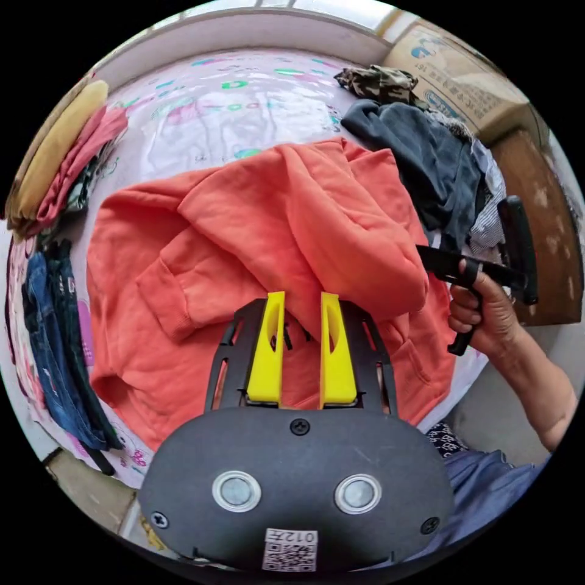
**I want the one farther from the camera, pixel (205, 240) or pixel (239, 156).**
pixel (239, 156)

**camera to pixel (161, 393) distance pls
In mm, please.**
approximately 177 mm

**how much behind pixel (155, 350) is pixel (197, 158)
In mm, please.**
approximately 53 mm

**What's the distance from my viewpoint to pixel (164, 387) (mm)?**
approximately 182 mm

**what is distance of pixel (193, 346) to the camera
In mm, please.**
approximately 217 mm

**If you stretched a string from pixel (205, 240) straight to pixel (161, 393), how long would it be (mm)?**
approximately 230 mm

